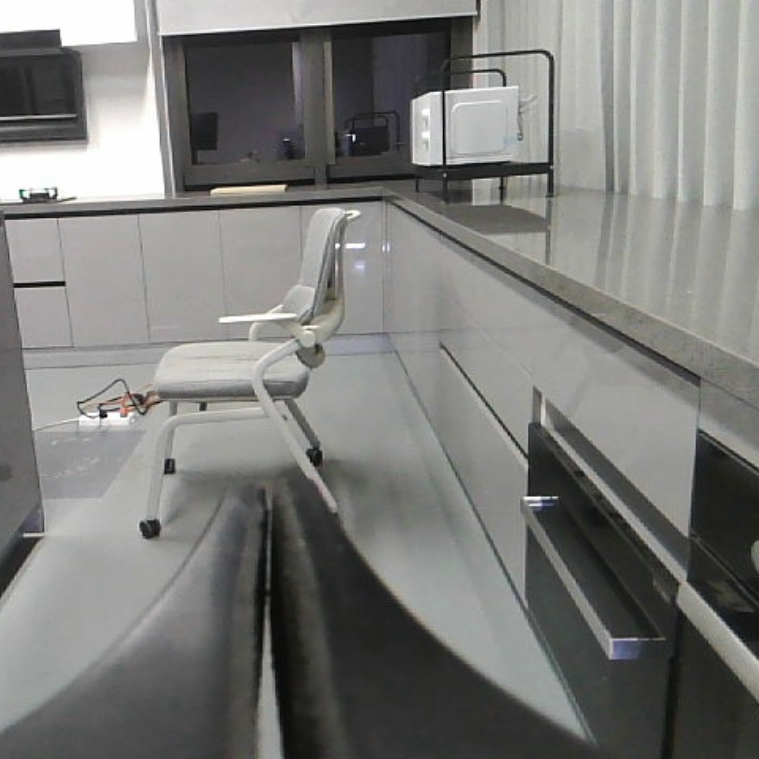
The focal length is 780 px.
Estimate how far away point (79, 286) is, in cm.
389.2
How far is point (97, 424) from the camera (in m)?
3.102
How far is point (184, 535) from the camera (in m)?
2.183
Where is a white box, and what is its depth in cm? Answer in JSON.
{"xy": [483, 114], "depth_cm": 261.8}
